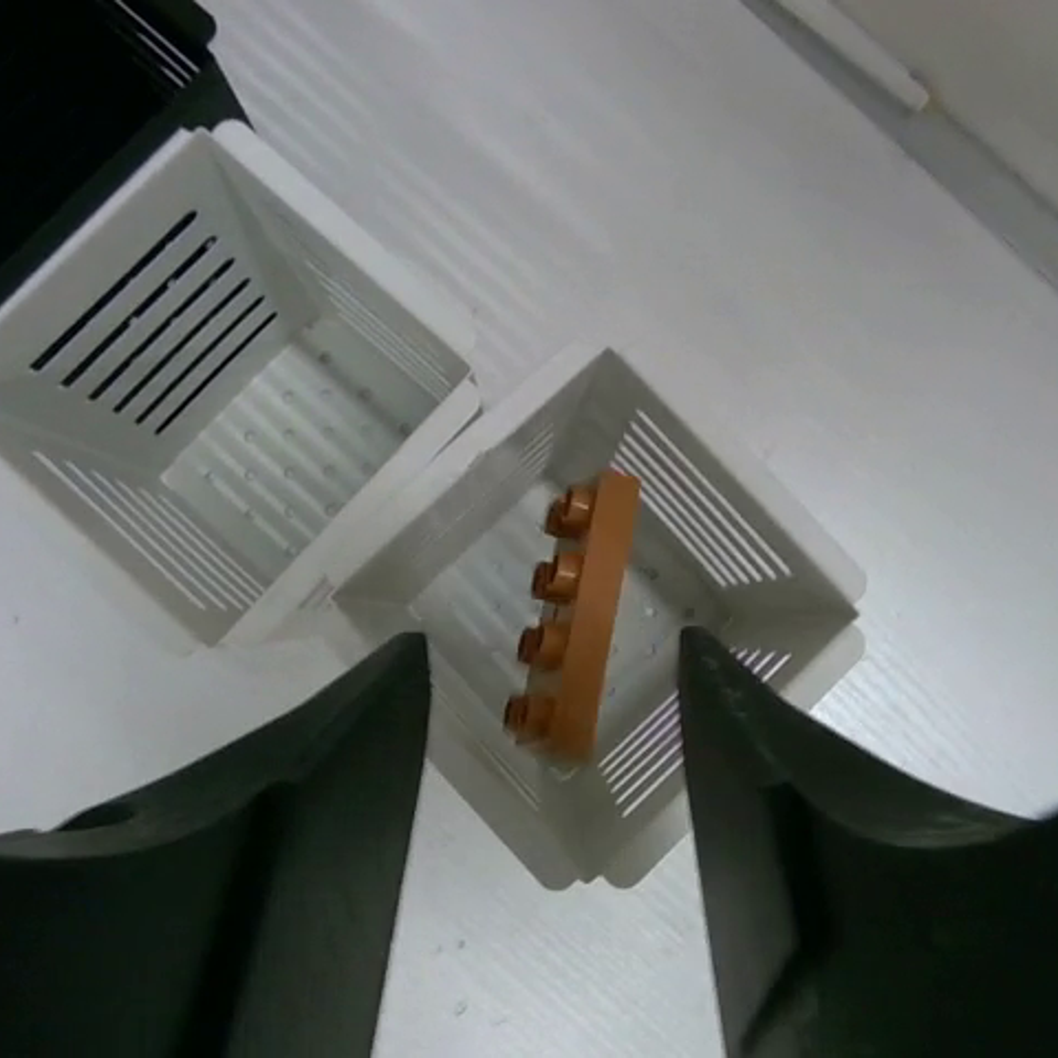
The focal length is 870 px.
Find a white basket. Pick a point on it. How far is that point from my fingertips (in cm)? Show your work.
Where the fingertips would meet: at (553, 648), depth ≈ 14.9 cm
White basket: at (219, 375), depth ≈ 25.3 cm
Ahead = object depth − fingertip depth = 25.3 − 14.9 = 10.4 cm
Right of the fingertips ≈ -10.1 cm
Down from the fingertips ≈ -6.6 cm
Distance = √(ahead² + right² + down²) = √(10.4² + (-10.1)² + (-6.6)²) = 15.9 cm
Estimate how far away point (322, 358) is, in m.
0.274
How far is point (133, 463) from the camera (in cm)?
24.8
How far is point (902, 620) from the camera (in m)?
0.281
